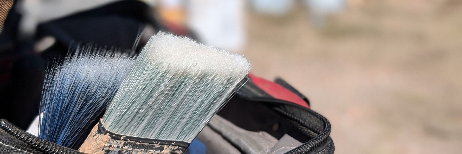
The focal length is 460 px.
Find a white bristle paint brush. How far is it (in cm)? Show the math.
Position in the image: (174, 89)
Edges: (103, 125), (242, 56)
Size in pixels = √((242 − 103)² + (125 − 56)²) = 155 px
Actual size ≈ 11.7 cm
Distance = focal length × actual size ÷ size in pixels = 460 × 11.7 ÷ 155 = 34.7 cm
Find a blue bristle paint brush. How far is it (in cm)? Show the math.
Position in the image: (79, 94)
Edges: (46, 139), (112, 52)
Size in pixels = √((112 − 46)² + (139 − 52)²) = 109 px
Actual size ≈ 8.7 cm
Distance = focal length × actual size ÷ size in pixels = 460 × 8.7 ÷ 109 = 36.7 cm
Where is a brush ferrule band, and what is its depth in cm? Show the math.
Position in the image: (140, 139)
Edges: (98, 130), (187, 146)
Size in pixels = √((187 − 98)² + (146 − 130)²) = 90 px
Actual size ≈ 6.7 cm
Distance = focal length × actual size ÷ size in pixels = 460 × 6.7 ÷ 90 = 34.2 cm
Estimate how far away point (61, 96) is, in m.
0.36
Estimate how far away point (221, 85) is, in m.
0.35
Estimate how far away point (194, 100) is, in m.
0.35
